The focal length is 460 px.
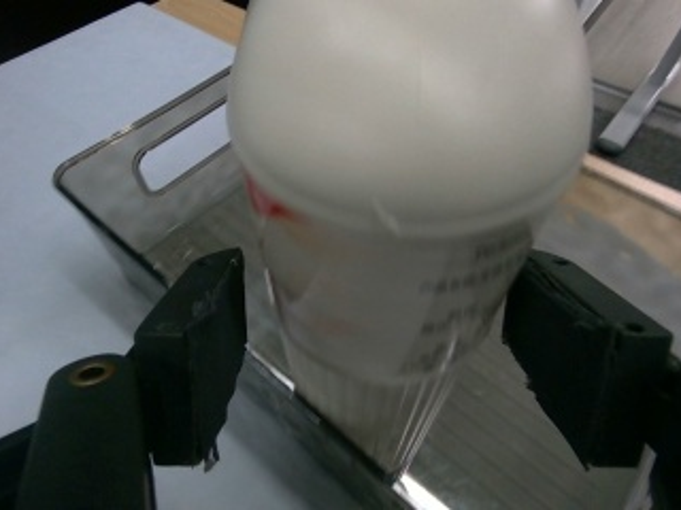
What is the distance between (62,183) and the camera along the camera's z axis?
194mm

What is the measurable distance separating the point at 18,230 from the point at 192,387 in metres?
0.27

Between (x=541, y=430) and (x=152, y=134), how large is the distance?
227mm

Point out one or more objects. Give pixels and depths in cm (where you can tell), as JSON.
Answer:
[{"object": "tray", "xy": [207, 179], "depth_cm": 27.2}, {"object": "white bottle", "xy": [407, 202]}]

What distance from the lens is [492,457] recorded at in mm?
198

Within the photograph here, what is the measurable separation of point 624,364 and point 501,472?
0.491 ft

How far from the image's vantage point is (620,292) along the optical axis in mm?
222

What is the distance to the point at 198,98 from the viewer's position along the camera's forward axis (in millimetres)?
235

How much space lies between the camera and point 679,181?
117.9cm

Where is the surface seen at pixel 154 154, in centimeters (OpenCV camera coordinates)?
(-12.8, -6.9, 31.4)

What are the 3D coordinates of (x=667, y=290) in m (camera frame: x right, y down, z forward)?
(0.145, 0.016, 0.206)

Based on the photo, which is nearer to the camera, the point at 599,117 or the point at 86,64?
the point at 86,64

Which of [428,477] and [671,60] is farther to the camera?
[671,60]

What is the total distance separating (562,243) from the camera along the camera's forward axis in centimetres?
22.9

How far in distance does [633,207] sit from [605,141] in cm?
122.1

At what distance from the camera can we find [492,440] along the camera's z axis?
0.20m

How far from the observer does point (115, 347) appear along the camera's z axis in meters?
0.23

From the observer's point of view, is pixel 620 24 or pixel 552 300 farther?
pixel 620 24
